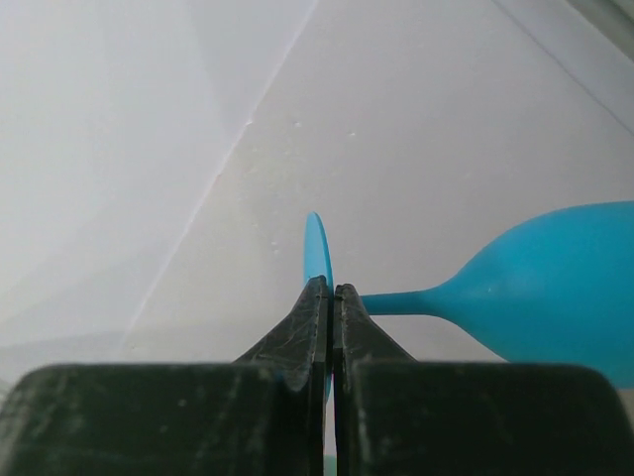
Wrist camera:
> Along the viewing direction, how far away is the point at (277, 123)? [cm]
Approx. 50.7 cm.
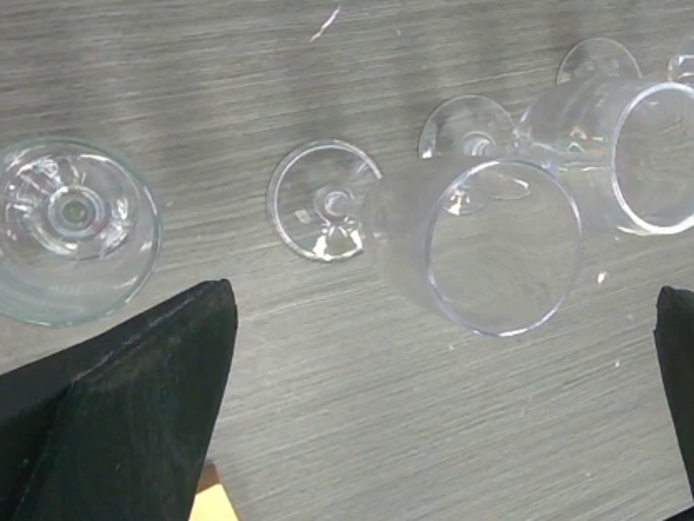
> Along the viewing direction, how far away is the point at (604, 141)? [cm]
Approx. 25.2 cm.
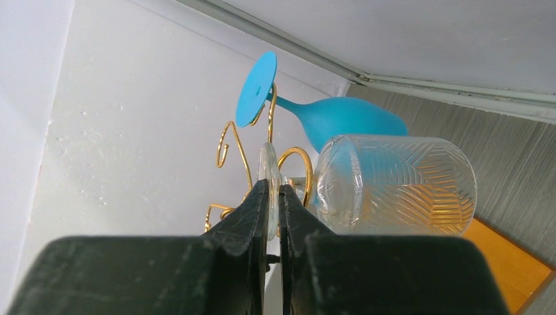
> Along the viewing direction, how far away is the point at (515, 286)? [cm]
Approx. 32.0 cm.
